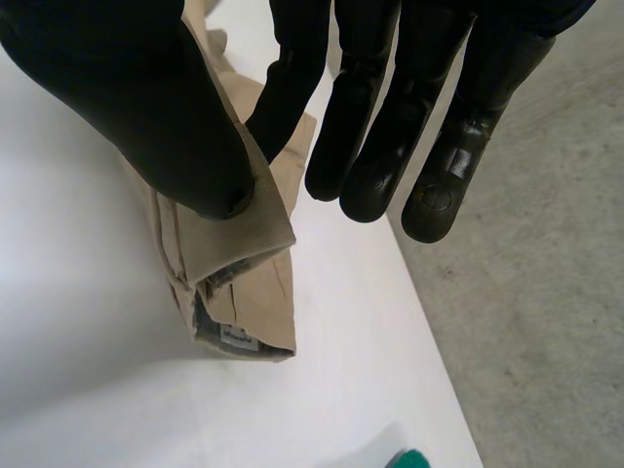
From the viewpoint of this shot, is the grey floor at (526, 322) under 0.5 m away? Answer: No
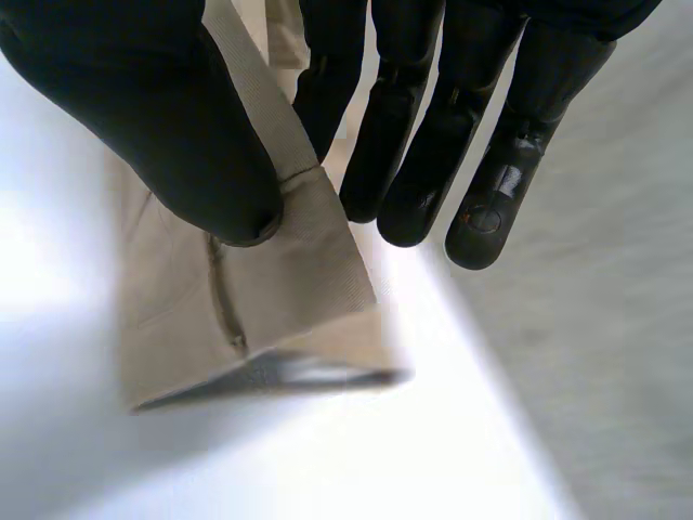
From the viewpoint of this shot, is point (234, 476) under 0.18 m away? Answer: No
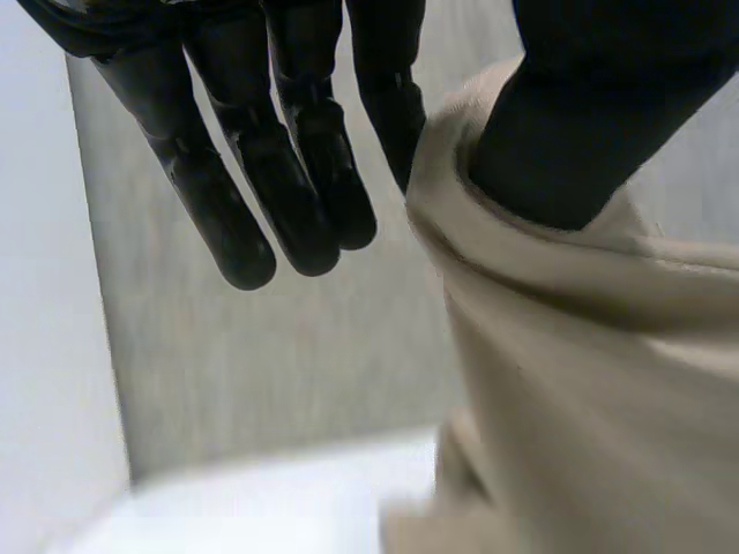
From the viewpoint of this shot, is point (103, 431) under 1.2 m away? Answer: Yes
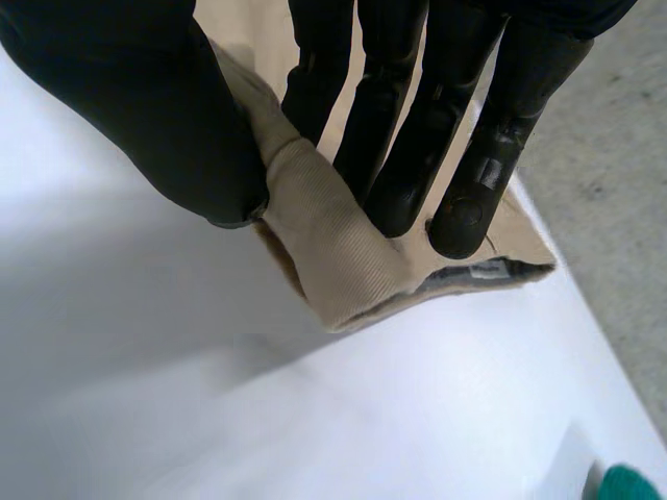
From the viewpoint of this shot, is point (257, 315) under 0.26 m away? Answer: Yes
